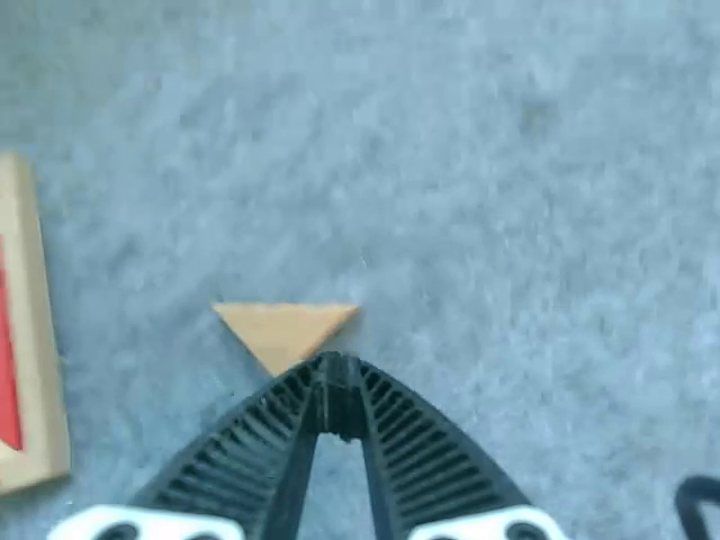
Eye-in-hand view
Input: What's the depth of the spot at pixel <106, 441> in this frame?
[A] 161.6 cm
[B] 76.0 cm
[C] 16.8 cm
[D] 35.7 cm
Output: C
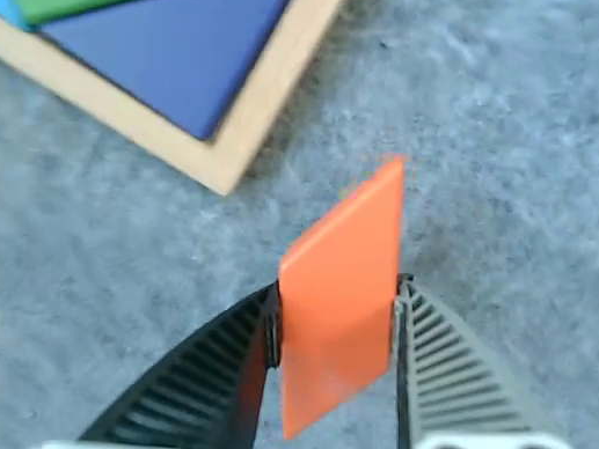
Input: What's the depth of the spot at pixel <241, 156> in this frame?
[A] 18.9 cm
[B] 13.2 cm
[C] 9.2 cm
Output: B
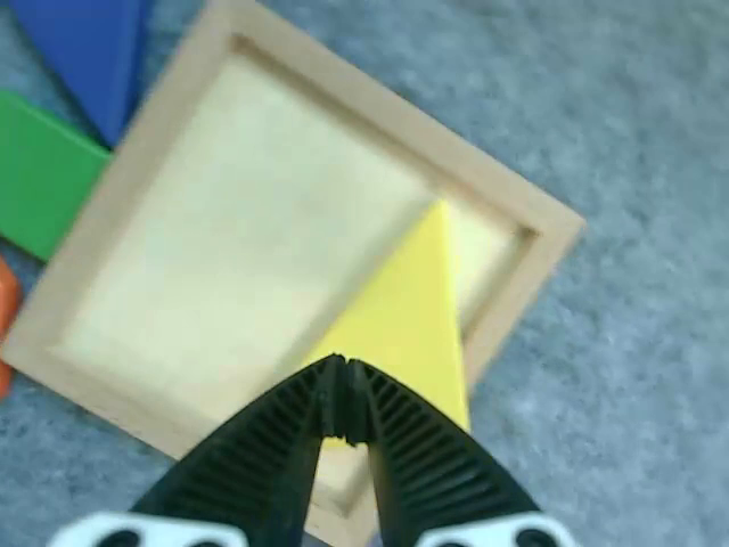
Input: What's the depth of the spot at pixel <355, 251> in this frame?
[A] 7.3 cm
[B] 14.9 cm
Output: B
